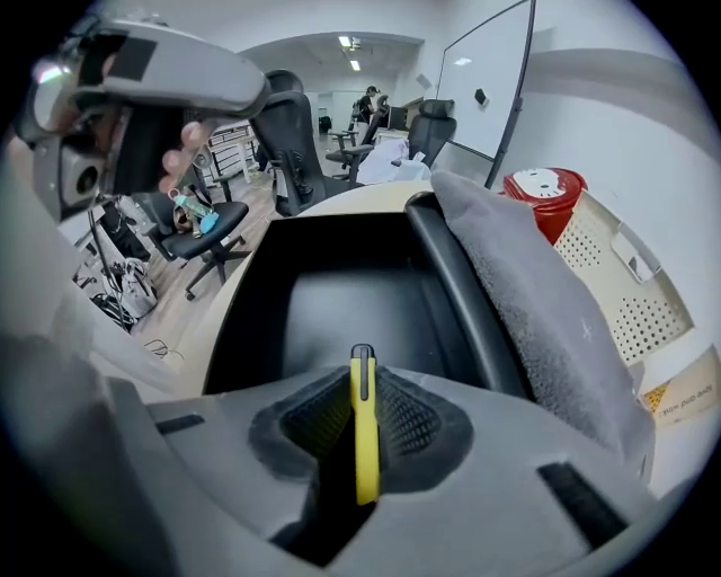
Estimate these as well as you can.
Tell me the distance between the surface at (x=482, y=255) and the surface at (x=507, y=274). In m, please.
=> Around 0.017 m.
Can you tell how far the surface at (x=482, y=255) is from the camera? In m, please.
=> Around 0.078 m.
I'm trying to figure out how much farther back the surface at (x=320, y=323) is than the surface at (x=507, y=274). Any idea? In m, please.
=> Around 0.073 m.
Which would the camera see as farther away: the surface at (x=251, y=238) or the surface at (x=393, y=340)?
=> The surface at (x=251, y=238).
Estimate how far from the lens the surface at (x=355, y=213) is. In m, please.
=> Around 0.139 m.
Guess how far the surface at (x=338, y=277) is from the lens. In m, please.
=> Around 0.166 m.
